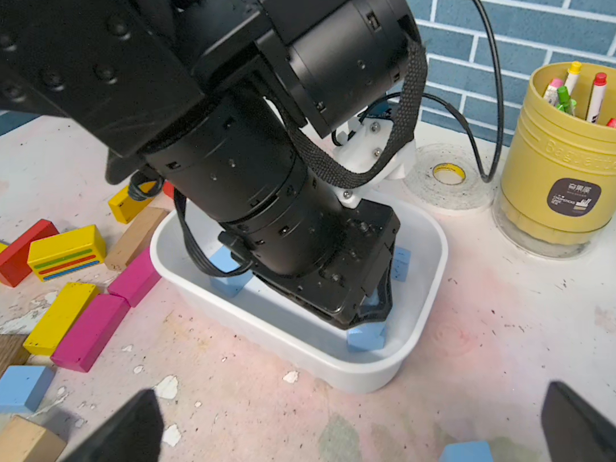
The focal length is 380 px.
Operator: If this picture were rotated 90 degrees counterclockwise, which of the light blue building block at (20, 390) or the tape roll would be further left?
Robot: The tape roll.
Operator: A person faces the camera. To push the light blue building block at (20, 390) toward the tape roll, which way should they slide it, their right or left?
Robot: Left.
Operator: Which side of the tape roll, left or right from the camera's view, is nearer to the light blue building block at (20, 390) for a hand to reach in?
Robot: Left.
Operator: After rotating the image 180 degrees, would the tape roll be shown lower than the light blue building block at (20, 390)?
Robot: Yes.
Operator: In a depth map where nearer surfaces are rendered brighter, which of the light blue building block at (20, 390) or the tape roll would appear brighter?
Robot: The light blue building block.
